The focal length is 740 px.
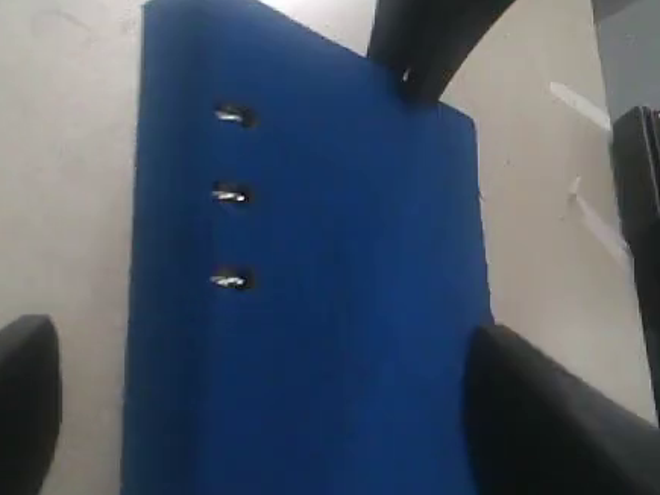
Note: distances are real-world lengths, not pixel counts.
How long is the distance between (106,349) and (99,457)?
0.034 metres

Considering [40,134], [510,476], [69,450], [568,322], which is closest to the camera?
[510,476]

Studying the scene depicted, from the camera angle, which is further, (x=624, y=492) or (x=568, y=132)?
(x=568, y=132)

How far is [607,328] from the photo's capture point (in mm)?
392

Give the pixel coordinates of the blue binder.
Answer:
(301, 333)

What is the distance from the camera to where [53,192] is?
0.257m

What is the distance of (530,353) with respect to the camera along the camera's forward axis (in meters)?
0.111

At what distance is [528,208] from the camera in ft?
1.350

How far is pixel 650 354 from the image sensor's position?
40.9 cm

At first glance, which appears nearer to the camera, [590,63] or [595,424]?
[595,424]

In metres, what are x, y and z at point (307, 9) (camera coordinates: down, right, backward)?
(-0.129, -0.012, -0.400)

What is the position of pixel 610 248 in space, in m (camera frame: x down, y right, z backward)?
(0.000, 0.157, -0.434)

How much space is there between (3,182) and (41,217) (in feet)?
0.057

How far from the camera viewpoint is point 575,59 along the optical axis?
0.546 meters

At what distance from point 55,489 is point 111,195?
0.345ft

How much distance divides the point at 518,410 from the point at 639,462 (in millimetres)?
25

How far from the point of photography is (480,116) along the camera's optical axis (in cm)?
43.6

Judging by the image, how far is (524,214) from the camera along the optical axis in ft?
1.333
